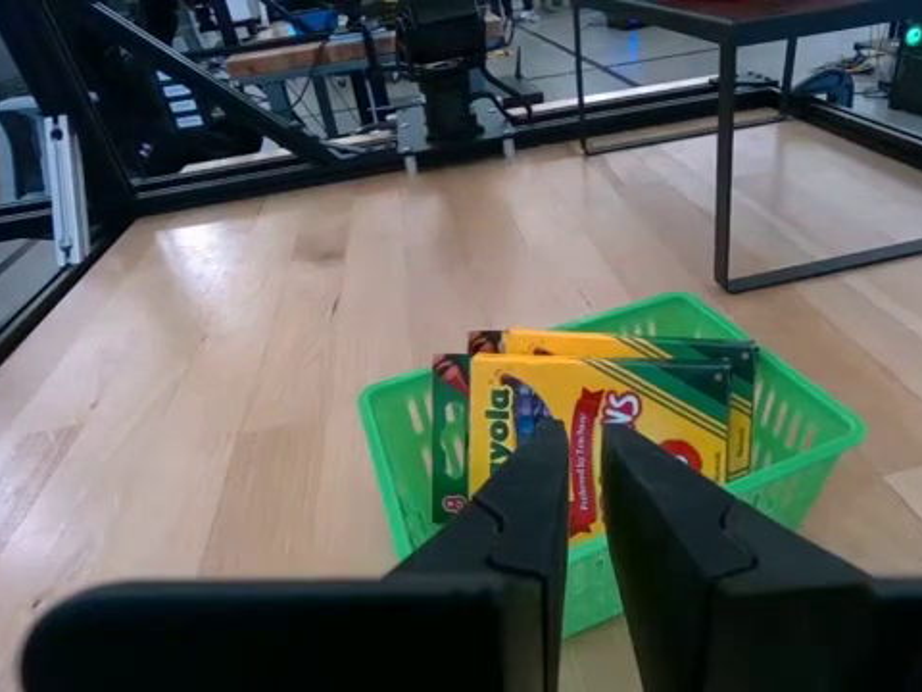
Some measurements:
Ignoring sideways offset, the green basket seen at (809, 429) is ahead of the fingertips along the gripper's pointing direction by 3.9 in.
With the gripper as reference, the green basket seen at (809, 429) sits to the right.
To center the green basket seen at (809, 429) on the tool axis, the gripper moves 3.4 in to the right and 1.9 in down.
